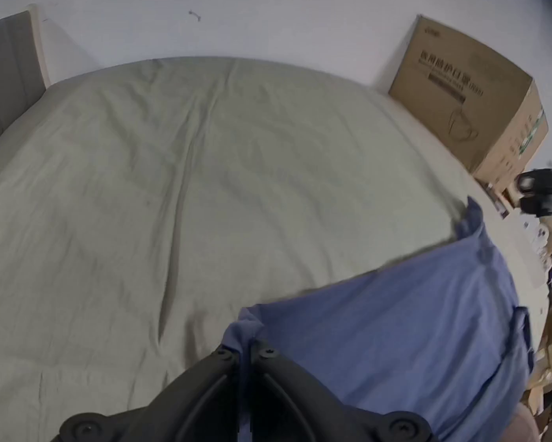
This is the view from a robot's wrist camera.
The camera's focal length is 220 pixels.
Point (65, 262) is how far from point (291, 107)? Use mm.
453 mm.
Determine the additional camera distance of point (80, 83) over point (399, 245). Use mm.
164 mm.
Along the viewing direction, how far away is point (291, 107)? Use mm.
429 mm.
Is point (353, 226) further away from the camera than point (65, 262)? Return a boolean.
True
What's the z-distance of point (297, 226) from the camera? Use mm.
231 mm.
Depth of point (204, 201) from the viewer? Use mm.
221 mm.
So how far is point (399, 245) from point (353, 226)? Use mm.
69 mm.
